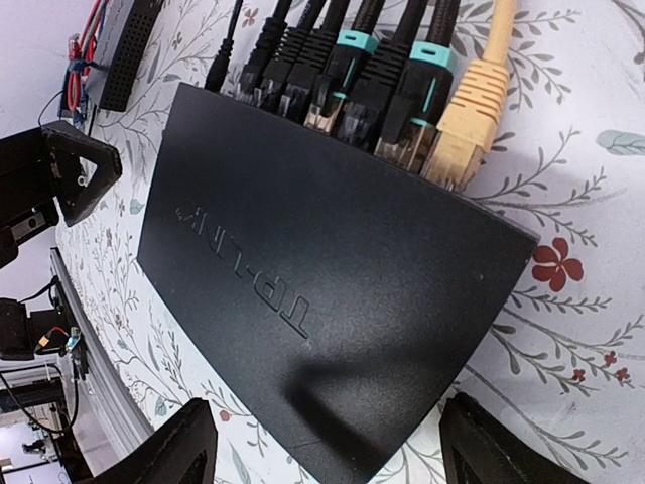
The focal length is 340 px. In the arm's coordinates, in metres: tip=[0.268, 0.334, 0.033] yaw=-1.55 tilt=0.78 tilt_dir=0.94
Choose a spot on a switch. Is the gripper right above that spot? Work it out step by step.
Switch: at (323, 303)
Spot straight below the gripper: (328, 416)
Gap right in the picture: about 0.000 m
Gap up in the picture: about 0.036 m
Picture right, in the arm's axes = (cos(yaw), sin(yaw)) = (cos(-1.55), sin(-1.55)) = (0.021, -1.000)
Picture up, in the arm's axes = (-sin(yaw), cos(yaw)) = (1.000, 0.021)
Move = gap right * picture right + gap up * picture up = 0.000 * (0.021, -1.000) + 0.036 * (1.000, 0.021) = (0.036, 0.001) m
Goal = tip + move = (0.268, 0.334) + (0.036, 0.001) = (0.304, 0.335) m
Distance to move = sqrt(0.036^2 + 0.001^2) = 0.036 m
Lined up (within 0.02 m)? 0.036 >= 0.02, so no
